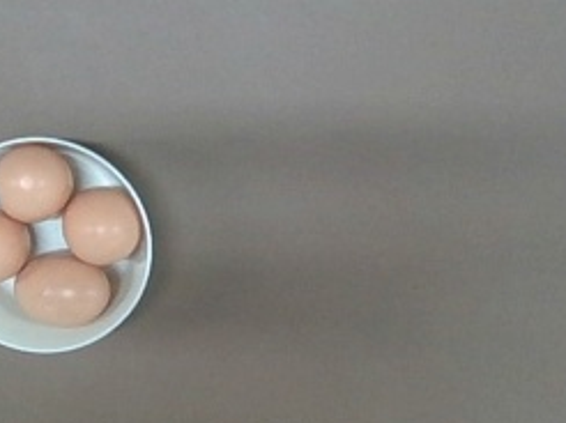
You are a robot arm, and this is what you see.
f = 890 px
width of the egg near <63, 288> in scene ... 5.2cm.
